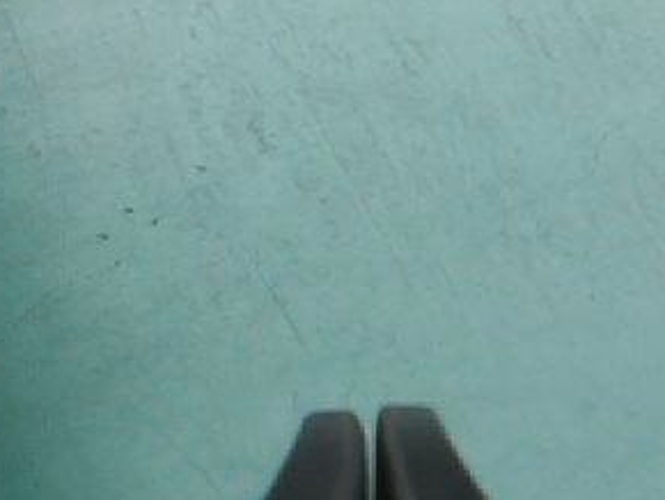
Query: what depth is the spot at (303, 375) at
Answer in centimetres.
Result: 33.5 cm
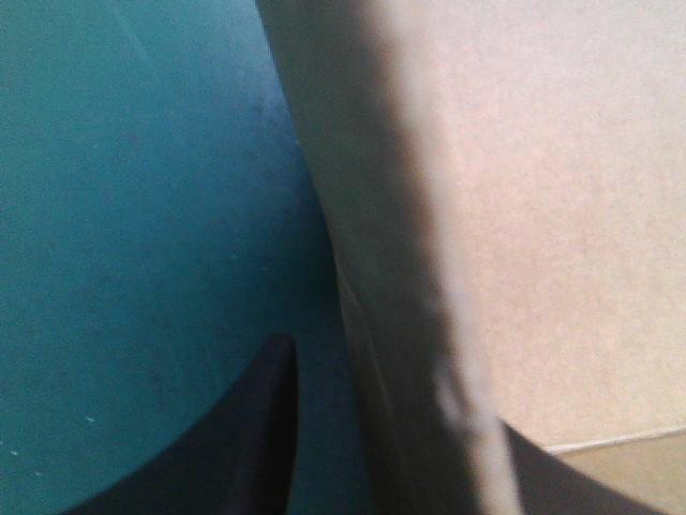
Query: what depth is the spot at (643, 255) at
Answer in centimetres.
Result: 16.1 cm
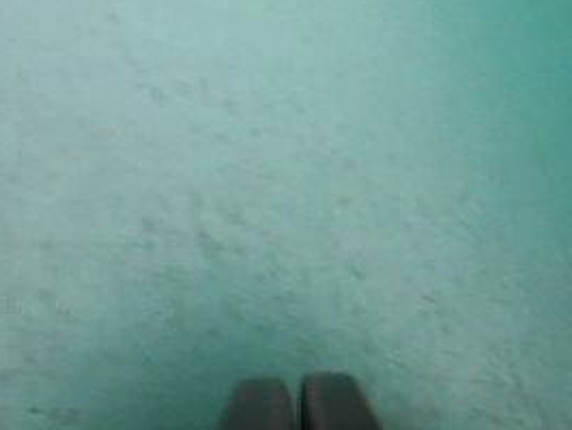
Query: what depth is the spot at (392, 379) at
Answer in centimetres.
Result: 35.2 cm
